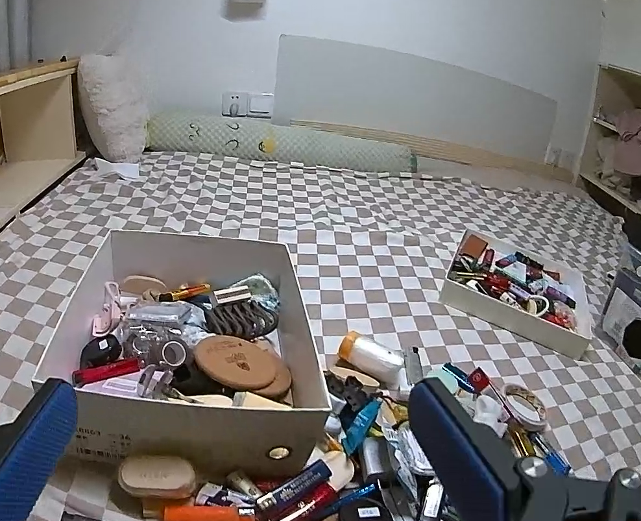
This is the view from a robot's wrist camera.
How far is the spot at pixel <315, 130> from where the picture was taken? (Unit: metres)
=> 1.306m.
How far is the spot at pixel <260, 464> from the spot at pixel <145, 358>? (Unit: metres)
=> 0.176m.
Tell me the distance from the viewpoint to the spot at pixel <183, 329>. (Unit: metres)
=> 0.474m.
